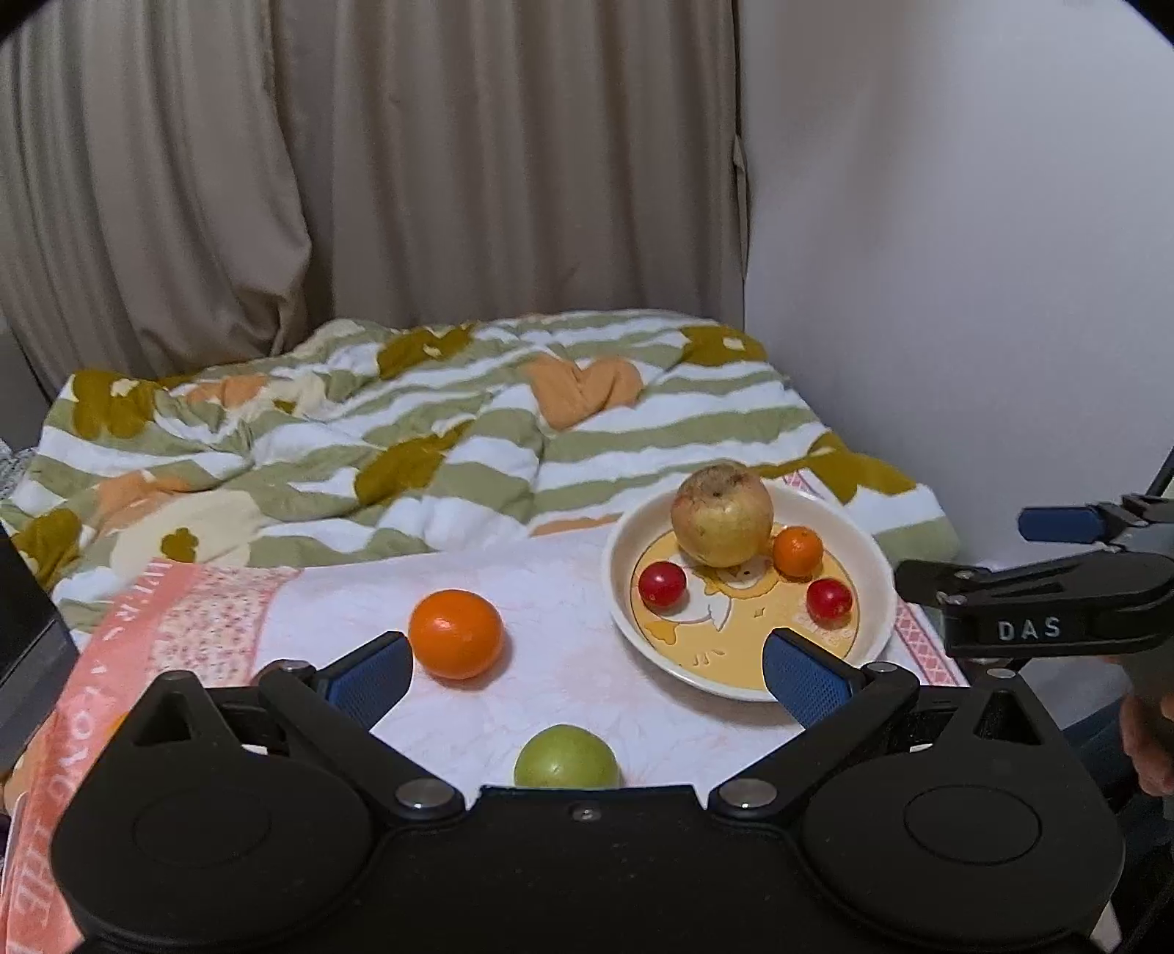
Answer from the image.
Query: how wide would u say the small red fruit @ (662, 581) is
Tell me briefly.
Result: roughly 3.1 cm
Query: Roughly how far is the small red fruit @ (662, 581) from the small orange @ (454, 627) in the actual scene? Tell me briefly.
Result: About 13.3 cm apart.
Query: How far is the small red fruit @ (662, 581) from me, looking through this camera? Answer in a sentence.
Result: It's about 34.7 cm away.
